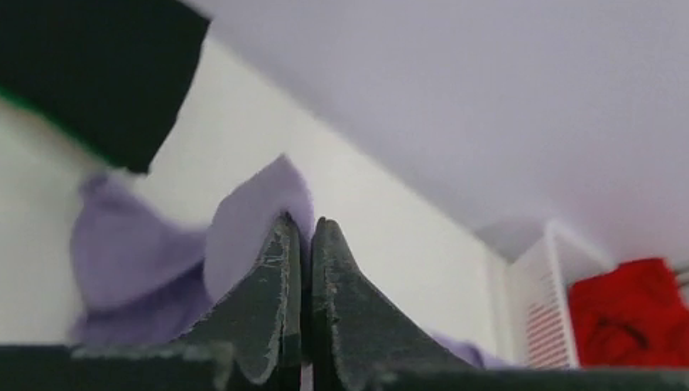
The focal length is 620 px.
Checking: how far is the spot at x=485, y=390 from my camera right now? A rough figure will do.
around 3cm
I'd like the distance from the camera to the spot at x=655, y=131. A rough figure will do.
around 82cm
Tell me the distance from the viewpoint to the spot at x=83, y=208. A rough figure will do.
around 52cm
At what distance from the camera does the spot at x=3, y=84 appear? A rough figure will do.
around 46cm
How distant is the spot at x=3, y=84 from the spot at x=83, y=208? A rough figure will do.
around 12cm
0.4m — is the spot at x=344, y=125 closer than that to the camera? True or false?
false
